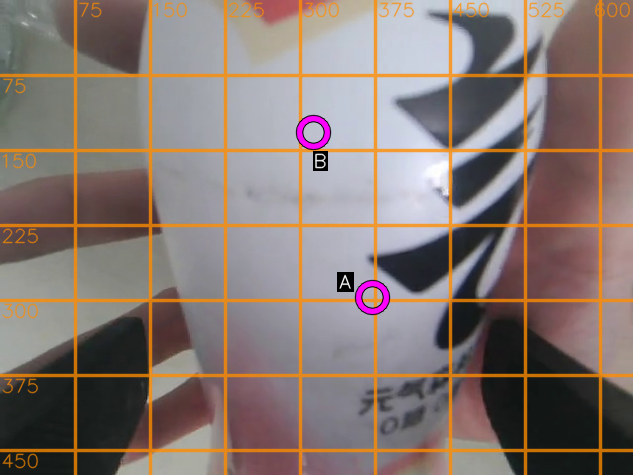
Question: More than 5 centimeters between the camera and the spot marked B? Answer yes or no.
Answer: yes

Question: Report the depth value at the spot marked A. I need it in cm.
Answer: 7.4

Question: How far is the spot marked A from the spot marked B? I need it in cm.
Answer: 2.7

